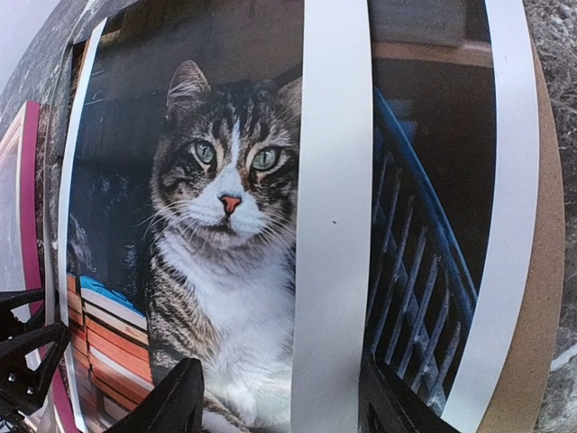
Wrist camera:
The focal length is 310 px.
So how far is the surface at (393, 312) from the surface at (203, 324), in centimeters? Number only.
8.9

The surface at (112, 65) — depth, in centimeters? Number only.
18.7

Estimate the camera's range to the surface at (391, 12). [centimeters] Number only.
10.1

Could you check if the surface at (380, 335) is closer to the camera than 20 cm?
Yes.

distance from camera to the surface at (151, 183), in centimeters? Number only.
15.9

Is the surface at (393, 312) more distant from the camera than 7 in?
No.

